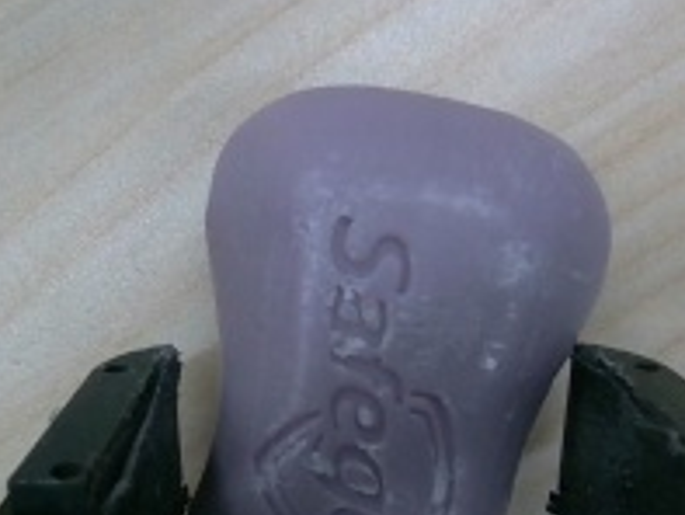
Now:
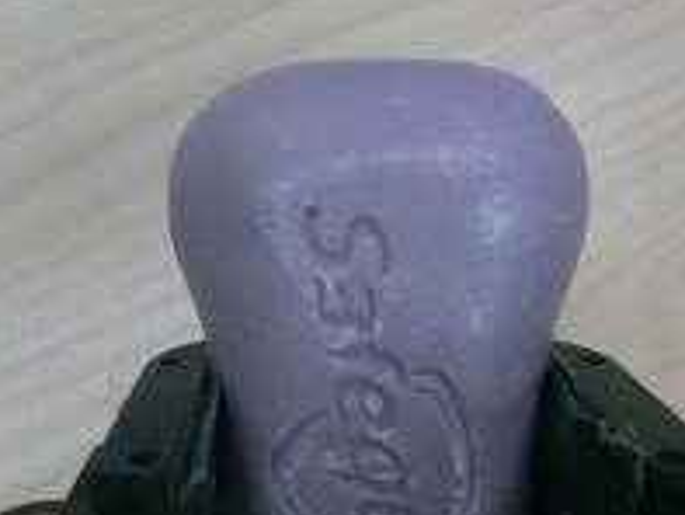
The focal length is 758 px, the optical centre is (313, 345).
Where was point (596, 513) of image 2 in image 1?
on the gripper
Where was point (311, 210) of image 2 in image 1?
moved
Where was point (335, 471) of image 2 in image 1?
moved
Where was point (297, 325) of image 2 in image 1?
moved
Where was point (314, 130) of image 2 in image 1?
moved
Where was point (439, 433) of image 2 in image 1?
moved
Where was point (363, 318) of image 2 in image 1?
moved
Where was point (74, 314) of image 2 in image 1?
hidden
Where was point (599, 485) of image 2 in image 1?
on the gripper
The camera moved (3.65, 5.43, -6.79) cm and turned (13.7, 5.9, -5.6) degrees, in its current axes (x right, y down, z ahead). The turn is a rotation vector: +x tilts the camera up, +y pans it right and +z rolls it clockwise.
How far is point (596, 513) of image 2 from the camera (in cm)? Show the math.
In image 1: it moves with the camera, so can't triangulate
Estimated depth ≈ 7.4 cm
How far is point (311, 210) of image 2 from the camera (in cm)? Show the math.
In image 1: it moved, so can't triangulate
Estimated depth ≈ 7.3 cm
